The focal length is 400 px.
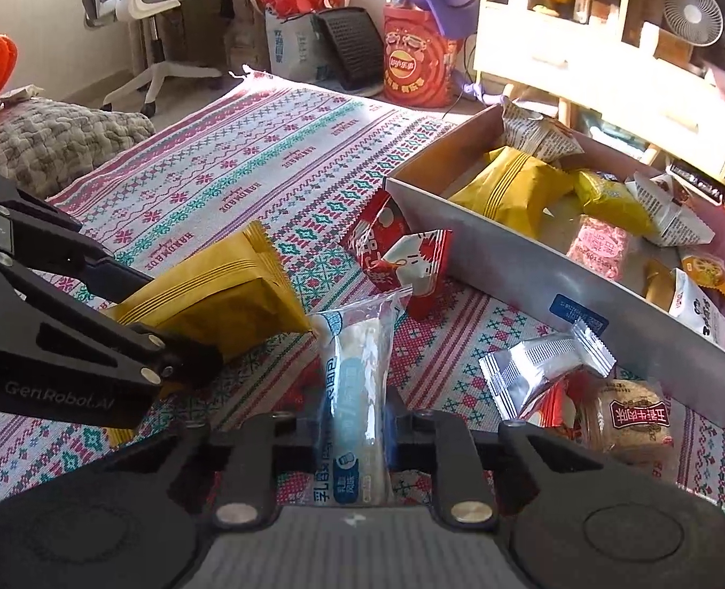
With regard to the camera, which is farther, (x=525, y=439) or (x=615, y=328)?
(x=615, y=328)

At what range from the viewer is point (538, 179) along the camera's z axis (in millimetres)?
224

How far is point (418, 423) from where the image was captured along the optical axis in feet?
0.32

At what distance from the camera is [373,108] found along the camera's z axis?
392 mm

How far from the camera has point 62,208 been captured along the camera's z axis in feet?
0.91

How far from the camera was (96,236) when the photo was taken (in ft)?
0.82

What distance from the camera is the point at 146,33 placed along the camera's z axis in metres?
1.33

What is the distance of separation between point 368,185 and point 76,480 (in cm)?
27.3

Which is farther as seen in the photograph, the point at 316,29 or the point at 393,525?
the point at 316,29

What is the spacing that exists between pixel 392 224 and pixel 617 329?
0.427 ft

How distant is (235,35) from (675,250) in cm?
172.9

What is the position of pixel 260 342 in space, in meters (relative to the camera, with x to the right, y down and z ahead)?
(-0.047, 0.022, 0.177)

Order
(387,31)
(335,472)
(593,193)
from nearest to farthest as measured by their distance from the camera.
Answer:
1. (335,472)
2. (593,193)
3. (387,31)

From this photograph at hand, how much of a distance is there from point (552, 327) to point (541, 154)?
0.15m

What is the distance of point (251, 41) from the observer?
1.35 meters

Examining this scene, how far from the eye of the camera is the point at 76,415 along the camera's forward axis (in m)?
0.08

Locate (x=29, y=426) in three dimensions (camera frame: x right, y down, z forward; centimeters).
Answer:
(-17.6, 6.8, 14.6)

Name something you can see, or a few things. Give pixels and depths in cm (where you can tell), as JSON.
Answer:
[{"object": "brown round cake packet", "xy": [634, 417], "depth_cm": 13.8}, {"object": "silver sachet", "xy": [544, 364], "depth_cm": 15.5}, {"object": "clear bread packet", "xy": [357, 380]}, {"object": "grey-walled snack box", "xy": [597, 289], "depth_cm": 16.6}]
